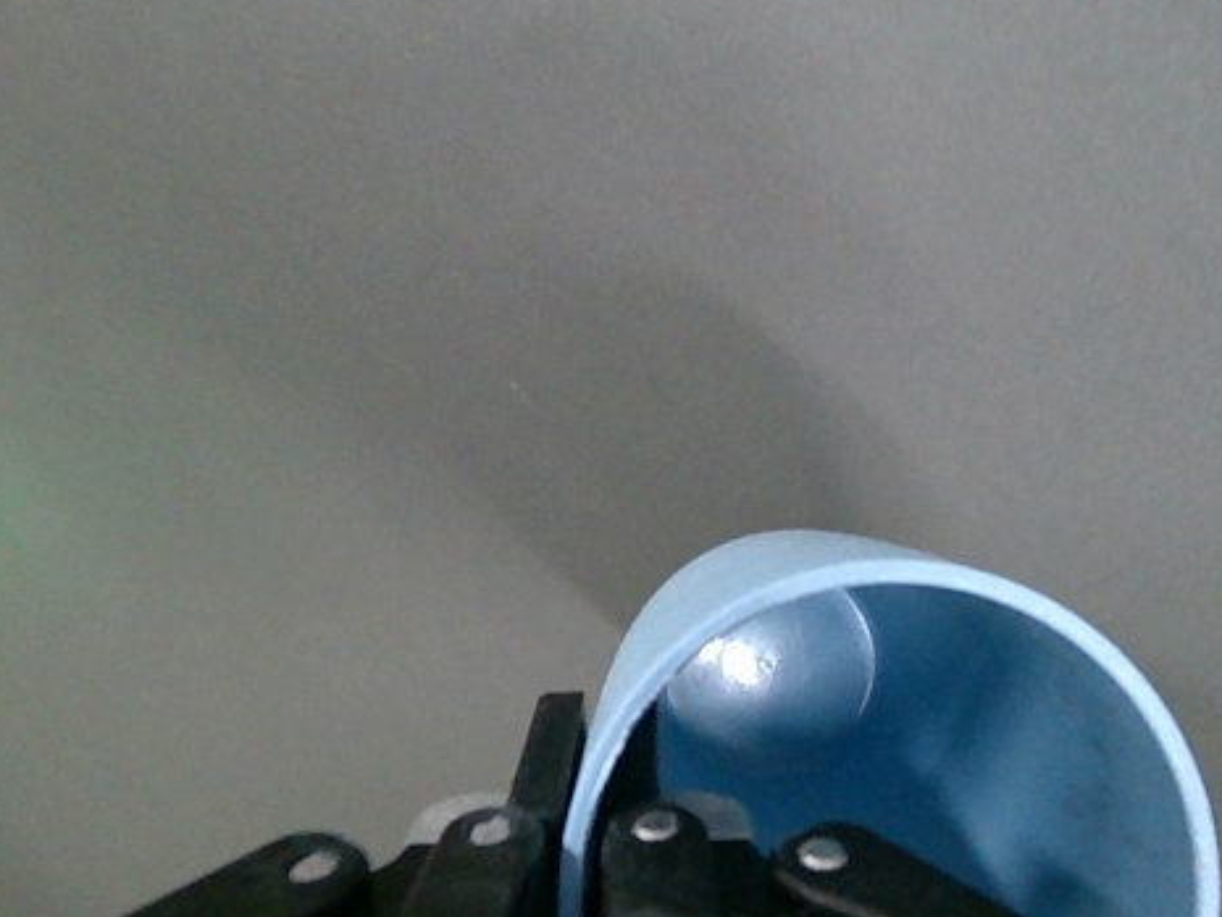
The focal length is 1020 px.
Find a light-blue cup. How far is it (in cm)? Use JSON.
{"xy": [1002, 781], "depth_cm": 17.2}
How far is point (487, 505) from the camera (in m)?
0.27
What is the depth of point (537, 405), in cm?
26.0
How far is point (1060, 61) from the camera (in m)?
0.19
